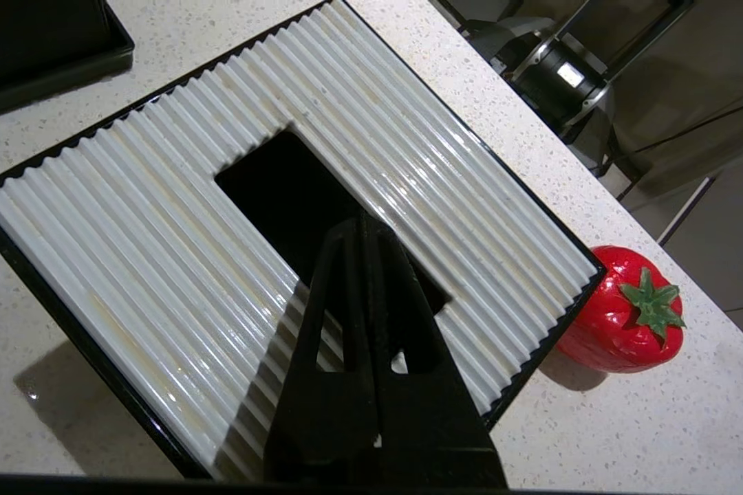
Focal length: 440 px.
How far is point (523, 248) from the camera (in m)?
0.136
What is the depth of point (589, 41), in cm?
120.4
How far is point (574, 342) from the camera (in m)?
0.263
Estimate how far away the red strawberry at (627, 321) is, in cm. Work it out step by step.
Actual span ≈ 7.1 cm
Opposite edges: (608, 372), (650, 261)
Apparent span = √((650 − 608)² + (372 − 261)²) = 119 px
Depth = focal length × actual span / apparent span = 440 × 7.1 / 119 = 26.3 cm
